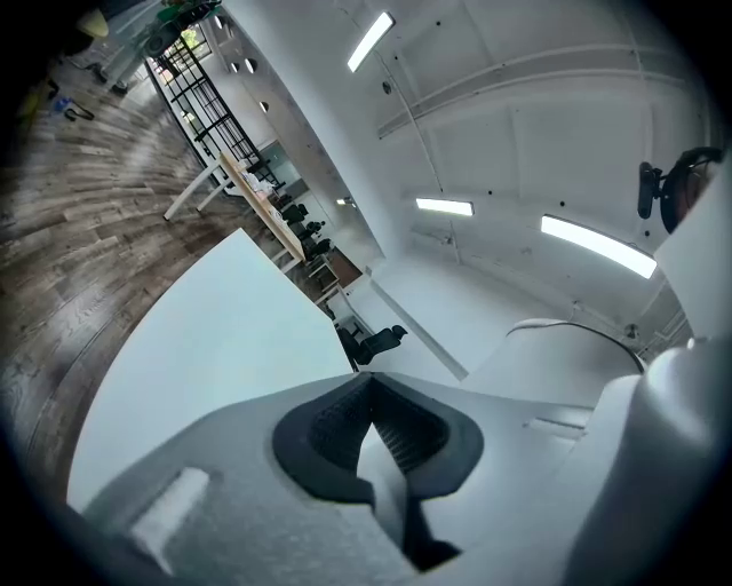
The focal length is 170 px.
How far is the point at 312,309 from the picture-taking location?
671 millimetres

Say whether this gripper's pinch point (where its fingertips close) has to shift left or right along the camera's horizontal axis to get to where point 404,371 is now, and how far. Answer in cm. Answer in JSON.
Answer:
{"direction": "right", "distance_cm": 55.5}

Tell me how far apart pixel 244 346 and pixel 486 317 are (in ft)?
9.360

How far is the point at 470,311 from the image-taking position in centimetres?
246.1

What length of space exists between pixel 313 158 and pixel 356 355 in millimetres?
5331

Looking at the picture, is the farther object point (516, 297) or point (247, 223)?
point (247, 223)

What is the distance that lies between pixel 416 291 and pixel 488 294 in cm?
130.9

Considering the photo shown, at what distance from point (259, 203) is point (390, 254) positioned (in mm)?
3539

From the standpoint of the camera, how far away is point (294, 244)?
4.841 feet

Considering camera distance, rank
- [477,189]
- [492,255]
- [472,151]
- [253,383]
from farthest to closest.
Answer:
[492,255] → [477,189] → [472,151] → [253,383]

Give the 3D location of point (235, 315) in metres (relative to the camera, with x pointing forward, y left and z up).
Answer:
(0.239, 0.215, -0.042)

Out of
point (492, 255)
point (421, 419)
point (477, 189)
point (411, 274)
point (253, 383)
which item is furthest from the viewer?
point (411, 274)

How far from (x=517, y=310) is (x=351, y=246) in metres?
4.728

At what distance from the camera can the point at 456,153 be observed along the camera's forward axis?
199.9cm

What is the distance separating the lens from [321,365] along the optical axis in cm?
40.4

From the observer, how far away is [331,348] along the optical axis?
1.814ft

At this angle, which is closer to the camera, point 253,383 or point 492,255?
point 253,383

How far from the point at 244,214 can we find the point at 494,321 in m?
4.812

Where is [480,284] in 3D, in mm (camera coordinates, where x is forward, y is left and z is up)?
(2661, -1953, 84)

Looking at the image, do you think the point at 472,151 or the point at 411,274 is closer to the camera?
the point at 472,151

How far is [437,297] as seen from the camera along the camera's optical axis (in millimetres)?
2977

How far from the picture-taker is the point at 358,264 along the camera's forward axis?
5.089 metres

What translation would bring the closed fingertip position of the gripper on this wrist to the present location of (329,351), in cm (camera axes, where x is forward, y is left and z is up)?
(41.2, 12.6, -14.5)

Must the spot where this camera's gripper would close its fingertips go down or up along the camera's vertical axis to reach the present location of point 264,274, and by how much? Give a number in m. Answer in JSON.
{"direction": "up", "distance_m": 0.097}

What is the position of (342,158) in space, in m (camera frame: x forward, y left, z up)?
(2.924, 0.491, 2.592)

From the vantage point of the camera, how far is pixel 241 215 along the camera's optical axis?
271.9 centimetres

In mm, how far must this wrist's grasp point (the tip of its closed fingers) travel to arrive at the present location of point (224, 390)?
176
